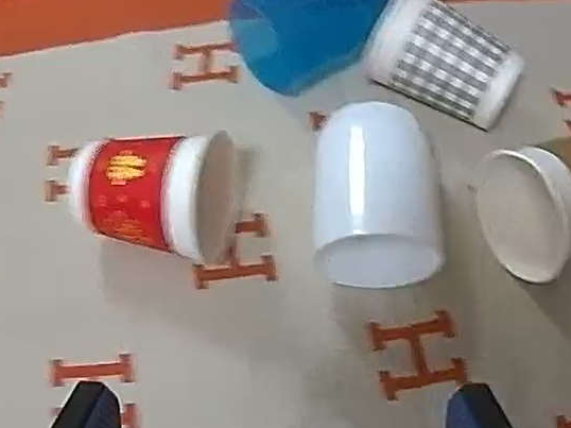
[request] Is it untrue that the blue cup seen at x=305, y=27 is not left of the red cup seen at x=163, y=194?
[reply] No
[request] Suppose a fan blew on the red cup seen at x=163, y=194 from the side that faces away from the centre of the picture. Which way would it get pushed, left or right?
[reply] Right
